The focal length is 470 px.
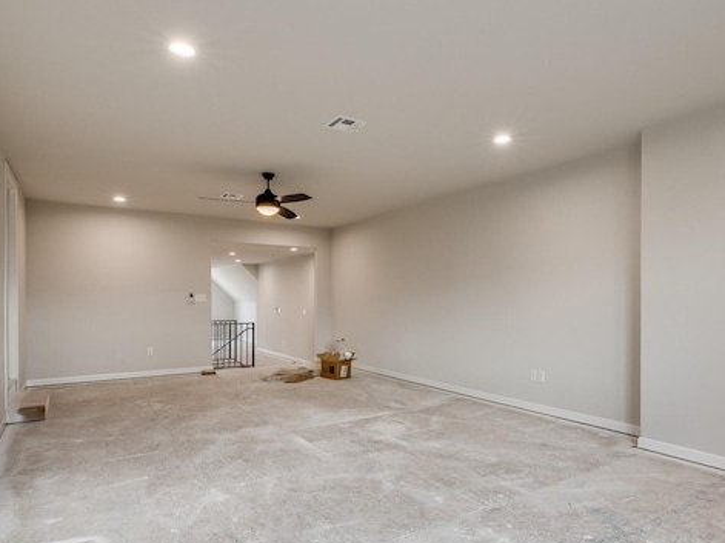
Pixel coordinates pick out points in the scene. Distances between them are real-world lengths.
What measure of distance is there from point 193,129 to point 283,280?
6716 millimetres

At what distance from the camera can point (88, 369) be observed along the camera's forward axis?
705cm

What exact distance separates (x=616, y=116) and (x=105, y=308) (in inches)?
279

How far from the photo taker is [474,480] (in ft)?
10.0

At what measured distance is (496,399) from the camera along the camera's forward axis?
17.7 feet

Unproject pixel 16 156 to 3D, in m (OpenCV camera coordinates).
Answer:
(-3.38, -1.11, 4.93)

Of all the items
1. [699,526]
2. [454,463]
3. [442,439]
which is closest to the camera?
[699,526]

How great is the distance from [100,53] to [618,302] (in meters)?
4.39

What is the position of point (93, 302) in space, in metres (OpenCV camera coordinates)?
(-3.95, 0.48, 7.17)

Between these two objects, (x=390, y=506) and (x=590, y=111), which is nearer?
(x=390, y=506)

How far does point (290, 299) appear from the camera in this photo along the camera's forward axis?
10.3 m

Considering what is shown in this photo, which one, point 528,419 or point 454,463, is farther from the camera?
point 528,419

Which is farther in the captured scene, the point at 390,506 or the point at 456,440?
the point at 456,440

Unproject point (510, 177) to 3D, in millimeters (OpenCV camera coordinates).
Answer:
(1725, -1074, 5405)

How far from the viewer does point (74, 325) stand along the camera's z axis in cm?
702

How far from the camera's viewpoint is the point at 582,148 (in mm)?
4350

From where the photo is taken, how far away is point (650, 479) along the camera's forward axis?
3.01 meters

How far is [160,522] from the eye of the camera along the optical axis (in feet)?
8.40

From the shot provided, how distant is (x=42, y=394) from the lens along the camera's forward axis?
551 centimetres

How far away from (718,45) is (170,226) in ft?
23.8

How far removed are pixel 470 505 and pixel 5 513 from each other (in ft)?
8.85

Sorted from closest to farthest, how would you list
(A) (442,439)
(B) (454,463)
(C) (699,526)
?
(C) (699,526) < (B) (454,463) < (A) (442,439)

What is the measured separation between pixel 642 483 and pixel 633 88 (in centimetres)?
268
